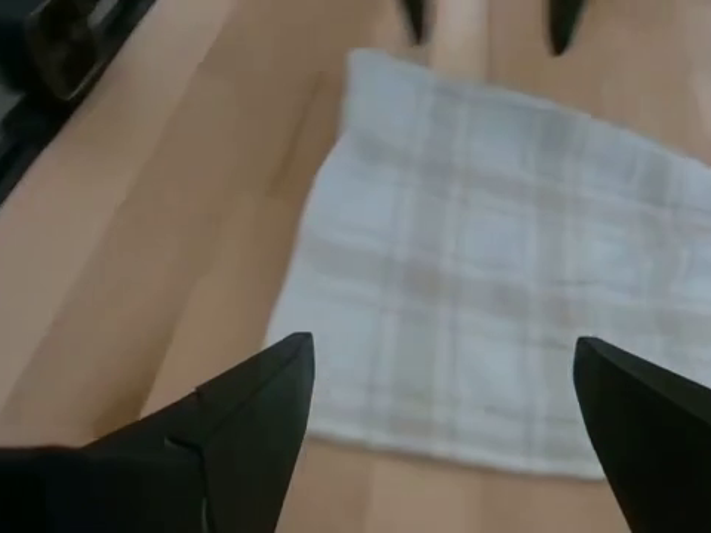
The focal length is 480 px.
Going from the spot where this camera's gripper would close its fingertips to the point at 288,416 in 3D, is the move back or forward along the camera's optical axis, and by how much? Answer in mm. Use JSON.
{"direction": "back", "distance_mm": 20}

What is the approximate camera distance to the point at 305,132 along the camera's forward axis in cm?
28.7

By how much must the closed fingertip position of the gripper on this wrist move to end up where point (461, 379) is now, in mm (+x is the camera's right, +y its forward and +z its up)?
(28, 112, -34)

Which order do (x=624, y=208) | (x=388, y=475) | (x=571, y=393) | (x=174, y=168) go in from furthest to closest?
(x=624, y=208)
(x=174, y=168)
(x=571, y=393)
(x=388, y=475)

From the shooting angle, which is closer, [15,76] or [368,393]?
[368,393]

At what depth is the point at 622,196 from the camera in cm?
30.0

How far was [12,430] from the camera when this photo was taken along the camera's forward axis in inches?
7.39

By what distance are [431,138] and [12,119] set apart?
22.3 centimetres

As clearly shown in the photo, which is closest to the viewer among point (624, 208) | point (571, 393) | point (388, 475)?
point (388, 475)

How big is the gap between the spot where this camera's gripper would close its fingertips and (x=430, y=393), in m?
0.114

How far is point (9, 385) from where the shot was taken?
7.70 inches

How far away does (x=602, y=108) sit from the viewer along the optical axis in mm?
351

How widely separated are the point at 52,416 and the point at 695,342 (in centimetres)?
31.2

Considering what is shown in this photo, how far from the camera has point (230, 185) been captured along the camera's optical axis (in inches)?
10.18

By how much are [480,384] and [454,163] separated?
13.8 centimetres

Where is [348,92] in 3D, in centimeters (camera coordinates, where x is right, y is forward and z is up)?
(-0.4, 30.6, 11.0)

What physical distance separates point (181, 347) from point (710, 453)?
0.638 feet

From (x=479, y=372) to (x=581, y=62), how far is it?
29.8cm

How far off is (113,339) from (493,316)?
0.571ft

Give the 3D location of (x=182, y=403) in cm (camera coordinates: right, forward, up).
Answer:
(-2.5, 7.2, -2.0)

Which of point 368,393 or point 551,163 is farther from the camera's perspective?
point 551,163

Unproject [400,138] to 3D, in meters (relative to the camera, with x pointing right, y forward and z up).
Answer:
(0.028, 0.291, 0.078)

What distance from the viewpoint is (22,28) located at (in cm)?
22.4

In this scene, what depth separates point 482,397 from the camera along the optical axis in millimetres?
217

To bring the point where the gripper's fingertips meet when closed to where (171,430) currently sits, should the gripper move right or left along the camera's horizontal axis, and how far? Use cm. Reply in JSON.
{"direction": "left", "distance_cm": 4.5}

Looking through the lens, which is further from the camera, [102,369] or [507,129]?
[507,129]

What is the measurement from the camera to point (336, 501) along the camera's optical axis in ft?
0.623
